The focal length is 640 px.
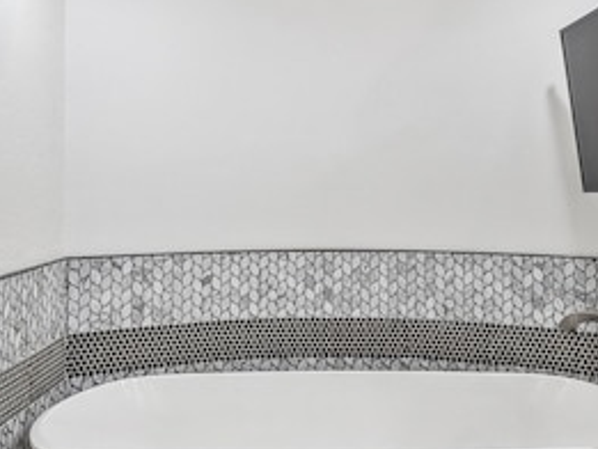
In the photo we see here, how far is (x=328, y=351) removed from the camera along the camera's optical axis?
2.25 metres

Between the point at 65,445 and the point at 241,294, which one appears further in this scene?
the point at 241,294

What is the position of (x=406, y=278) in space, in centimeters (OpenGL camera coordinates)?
(38, -18, -223)

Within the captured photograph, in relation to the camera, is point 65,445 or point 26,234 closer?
point 65,445

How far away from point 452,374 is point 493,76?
3.36 feet

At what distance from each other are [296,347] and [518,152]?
3.37ft

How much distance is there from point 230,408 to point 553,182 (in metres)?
1.32

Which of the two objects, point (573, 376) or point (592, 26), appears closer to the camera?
point (592, 26)

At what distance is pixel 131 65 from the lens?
7.33ft

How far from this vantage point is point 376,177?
2245 millimetres

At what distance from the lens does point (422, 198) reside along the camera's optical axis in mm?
2234

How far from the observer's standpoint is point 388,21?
2209 millimetres

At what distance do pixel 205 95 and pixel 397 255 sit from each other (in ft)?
2.89

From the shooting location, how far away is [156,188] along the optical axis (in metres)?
2.26

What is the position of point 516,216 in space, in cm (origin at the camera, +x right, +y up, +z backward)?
(76, 3, -219)

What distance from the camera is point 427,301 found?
87.6 inches

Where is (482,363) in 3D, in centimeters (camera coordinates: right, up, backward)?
(63, -47, -219)

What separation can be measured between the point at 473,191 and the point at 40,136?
1.45m

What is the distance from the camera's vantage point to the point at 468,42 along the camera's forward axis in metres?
2.19

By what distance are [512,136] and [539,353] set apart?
2.45ft

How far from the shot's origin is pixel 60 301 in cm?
219
